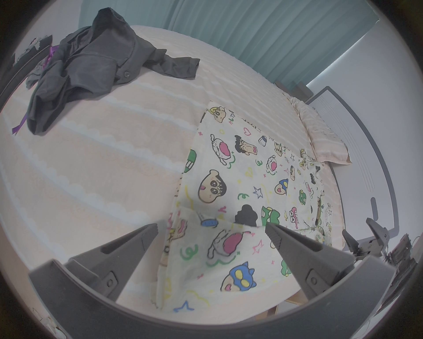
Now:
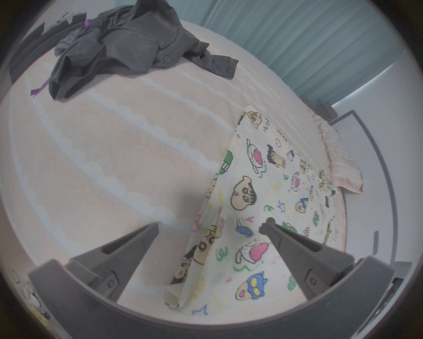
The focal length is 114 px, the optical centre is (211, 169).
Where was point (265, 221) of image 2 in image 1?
[240, 209]
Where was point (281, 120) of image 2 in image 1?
[250, 108]
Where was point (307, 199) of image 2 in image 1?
[286, 180]
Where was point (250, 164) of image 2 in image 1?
[216, 157]
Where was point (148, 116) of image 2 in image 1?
[114, 133]
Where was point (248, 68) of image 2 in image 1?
[213, 63]
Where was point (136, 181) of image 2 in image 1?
[111, 193]
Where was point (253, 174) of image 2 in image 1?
[220, 167]
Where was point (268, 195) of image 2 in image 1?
[241, 183]
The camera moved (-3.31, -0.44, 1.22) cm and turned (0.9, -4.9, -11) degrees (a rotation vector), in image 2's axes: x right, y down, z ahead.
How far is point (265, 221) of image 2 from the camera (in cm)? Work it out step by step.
In image 1: (240, 209)
Lens distortion: too large to triangulate
Depth ≈ 14.5 cm
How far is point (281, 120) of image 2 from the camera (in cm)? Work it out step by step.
In image 1: (250, 108)
Lens distortion: too large to triangulate
Depth ≈ 30.5 cm
